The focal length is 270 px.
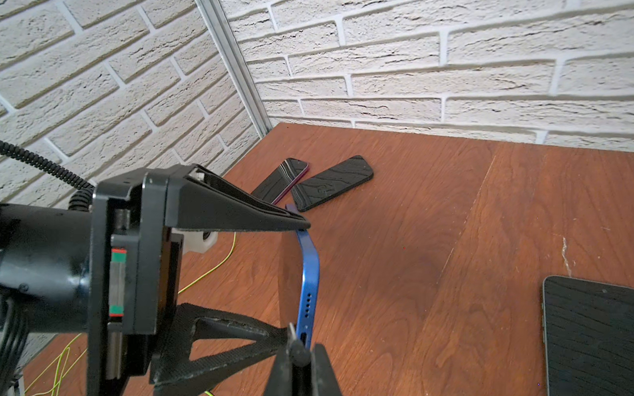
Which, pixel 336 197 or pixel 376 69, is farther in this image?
pixel 376 69

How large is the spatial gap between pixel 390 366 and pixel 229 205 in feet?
0.780

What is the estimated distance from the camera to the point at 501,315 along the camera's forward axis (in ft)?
0.900

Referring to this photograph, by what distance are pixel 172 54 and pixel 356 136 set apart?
0.421 metres

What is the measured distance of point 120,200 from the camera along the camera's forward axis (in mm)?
108

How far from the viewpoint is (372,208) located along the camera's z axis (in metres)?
0.422

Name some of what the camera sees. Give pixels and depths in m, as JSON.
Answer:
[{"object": "flat phone", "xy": [605, 359], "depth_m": 0.229}, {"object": "table", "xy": [472, 231], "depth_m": 0.346}, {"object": "held phone", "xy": [310, 276], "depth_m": 0.127}, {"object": "small dark plug", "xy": [300, 366], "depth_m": 0.080}]

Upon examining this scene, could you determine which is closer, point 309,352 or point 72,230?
point 309,352

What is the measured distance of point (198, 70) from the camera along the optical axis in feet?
2.017

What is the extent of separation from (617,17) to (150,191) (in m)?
0.454

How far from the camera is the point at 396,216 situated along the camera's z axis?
39.7cm

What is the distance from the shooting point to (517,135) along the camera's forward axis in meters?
0.425

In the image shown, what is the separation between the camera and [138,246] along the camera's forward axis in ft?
0.367

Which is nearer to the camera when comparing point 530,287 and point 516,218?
point 530,287

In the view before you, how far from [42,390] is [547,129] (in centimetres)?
81.9

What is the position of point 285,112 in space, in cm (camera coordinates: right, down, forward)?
(-8.4, -20.9, 71.3)

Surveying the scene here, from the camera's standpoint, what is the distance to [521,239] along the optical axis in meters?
0.322

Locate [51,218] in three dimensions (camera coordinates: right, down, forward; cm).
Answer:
(-12.5, 0.9, 11.9)
